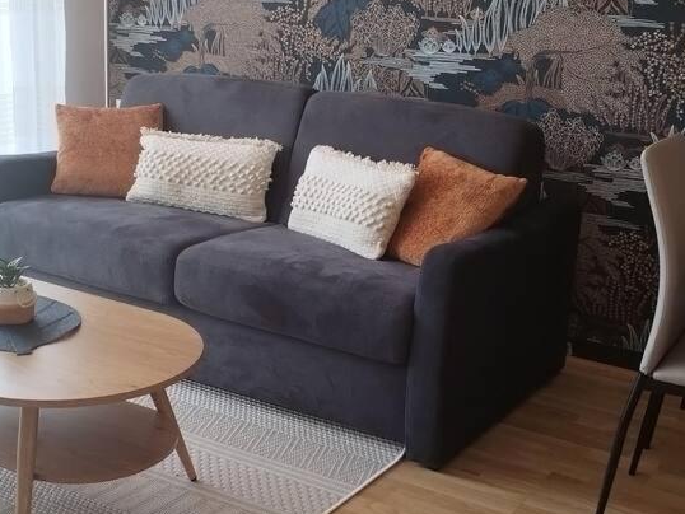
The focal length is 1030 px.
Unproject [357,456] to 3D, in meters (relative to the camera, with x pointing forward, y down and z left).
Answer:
(2.90, 0.56, -0.04)

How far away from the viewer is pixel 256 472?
2.79 meters

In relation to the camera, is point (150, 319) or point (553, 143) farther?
point (553, 143)

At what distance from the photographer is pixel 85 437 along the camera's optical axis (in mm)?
2494

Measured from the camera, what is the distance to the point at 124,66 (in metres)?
4.64

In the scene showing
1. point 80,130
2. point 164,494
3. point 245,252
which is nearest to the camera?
point 164,494

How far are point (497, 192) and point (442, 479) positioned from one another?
883 mm

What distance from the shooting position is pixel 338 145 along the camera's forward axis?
11.9ft

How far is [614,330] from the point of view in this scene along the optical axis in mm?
3668

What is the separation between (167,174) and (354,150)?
0.68m

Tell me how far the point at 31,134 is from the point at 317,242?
1645 millimetres

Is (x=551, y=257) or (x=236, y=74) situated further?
(x=236, y=74)

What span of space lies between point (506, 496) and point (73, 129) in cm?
214

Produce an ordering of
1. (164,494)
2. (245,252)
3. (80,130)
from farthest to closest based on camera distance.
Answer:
(80,130) → (245,252) → (164,494)

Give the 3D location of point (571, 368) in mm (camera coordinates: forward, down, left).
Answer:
(3681, 398, -817)

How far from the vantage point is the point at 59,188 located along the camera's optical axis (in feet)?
12.5

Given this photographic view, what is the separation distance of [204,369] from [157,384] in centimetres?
98

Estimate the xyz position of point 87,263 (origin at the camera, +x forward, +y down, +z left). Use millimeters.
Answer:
(3410, 23, 840)

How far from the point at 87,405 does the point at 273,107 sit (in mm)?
1860

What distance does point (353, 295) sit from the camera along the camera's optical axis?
2874mm

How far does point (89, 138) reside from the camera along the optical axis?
152 inches

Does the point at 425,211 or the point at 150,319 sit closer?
the point at 150,319

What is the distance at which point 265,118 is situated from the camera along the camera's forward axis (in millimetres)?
3817
